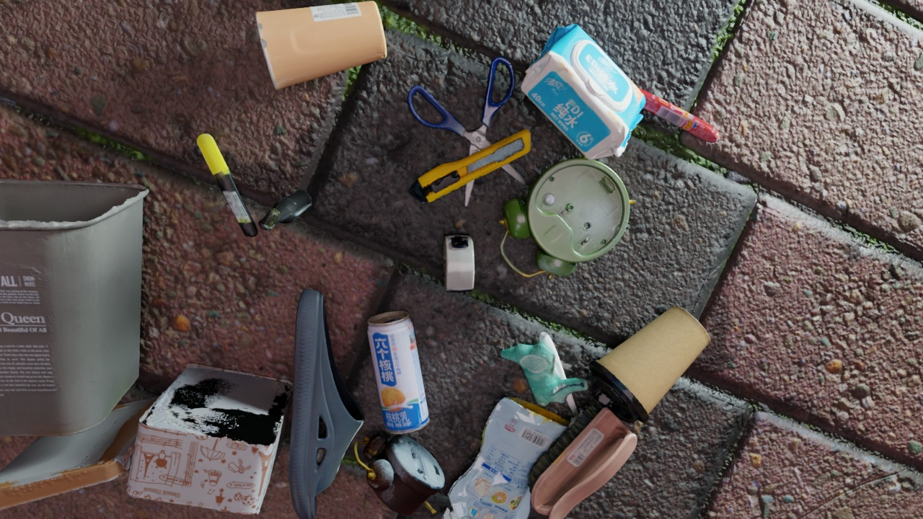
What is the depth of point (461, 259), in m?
0.734
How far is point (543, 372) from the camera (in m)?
0.783
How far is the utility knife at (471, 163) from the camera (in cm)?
74.7
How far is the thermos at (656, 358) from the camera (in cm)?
78.9
